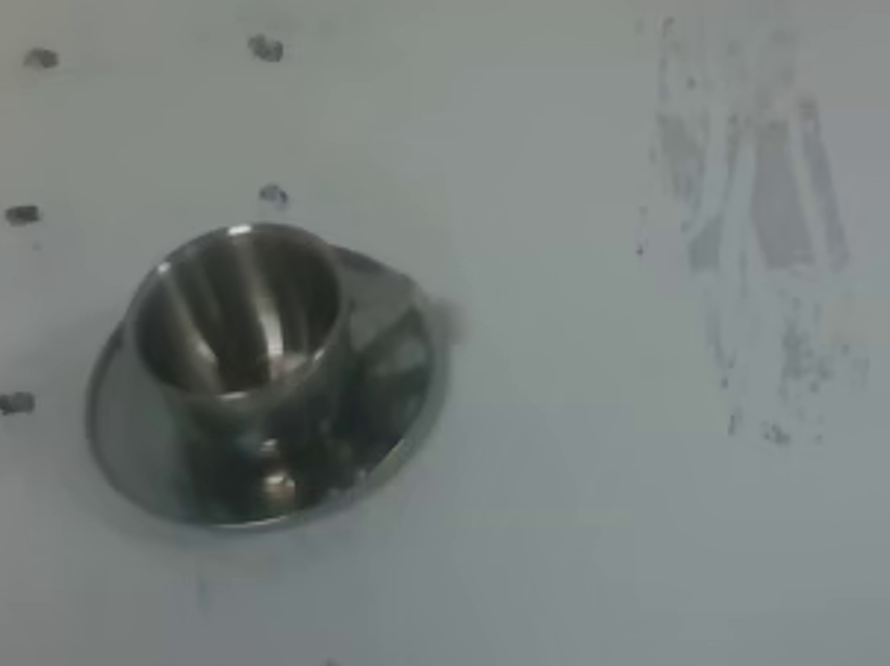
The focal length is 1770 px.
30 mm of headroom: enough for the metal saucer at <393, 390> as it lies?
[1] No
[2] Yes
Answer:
[2]
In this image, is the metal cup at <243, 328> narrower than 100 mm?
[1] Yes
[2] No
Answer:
[1]
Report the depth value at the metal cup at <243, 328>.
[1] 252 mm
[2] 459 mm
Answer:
[2]
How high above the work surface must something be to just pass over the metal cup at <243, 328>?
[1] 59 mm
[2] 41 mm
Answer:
[2]
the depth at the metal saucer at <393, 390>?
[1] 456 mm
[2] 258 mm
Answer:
[1]
